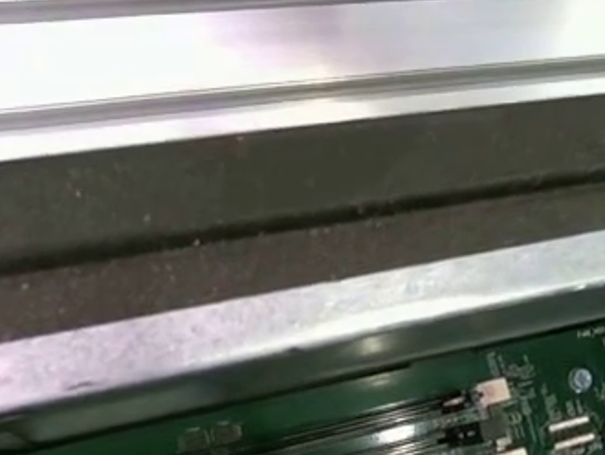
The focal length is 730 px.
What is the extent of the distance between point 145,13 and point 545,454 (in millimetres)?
197

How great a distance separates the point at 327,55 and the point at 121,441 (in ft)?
0.501

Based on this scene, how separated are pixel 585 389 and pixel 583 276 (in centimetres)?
17.7

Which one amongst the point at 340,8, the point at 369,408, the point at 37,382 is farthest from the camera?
the point at 340,8

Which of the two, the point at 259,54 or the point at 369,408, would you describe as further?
the point at 259,54

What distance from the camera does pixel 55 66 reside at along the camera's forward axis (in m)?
0.246

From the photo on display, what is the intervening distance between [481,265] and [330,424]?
0.149 meters

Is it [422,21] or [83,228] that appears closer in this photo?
[83,228]

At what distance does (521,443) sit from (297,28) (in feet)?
0.536

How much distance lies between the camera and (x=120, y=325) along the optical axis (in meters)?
0.055

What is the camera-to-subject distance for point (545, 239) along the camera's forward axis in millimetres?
66

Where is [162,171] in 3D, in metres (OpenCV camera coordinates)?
(-0.011, -0.004, 0.058)

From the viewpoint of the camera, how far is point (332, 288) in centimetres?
6.0

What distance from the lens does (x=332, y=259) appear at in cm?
6.1

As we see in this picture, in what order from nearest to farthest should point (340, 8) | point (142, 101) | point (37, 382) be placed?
point (37, 382)
point (142, 101)
point (340, 8)

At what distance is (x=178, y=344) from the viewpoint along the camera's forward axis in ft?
0.183

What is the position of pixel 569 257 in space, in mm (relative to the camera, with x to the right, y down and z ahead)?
(25, 3, 66)

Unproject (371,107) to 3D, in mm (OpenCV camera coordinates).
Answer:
(25, -42, 262)

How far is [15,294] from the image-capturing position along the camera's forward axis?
0.178 feet

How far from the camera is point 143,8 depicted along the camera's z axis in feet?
0.856

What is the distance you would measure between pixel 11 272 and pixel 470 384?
181mm

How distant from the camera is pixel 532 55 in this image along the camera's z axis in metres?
0.285

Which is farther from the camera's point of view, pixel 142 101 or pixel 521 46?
pixel 521 46
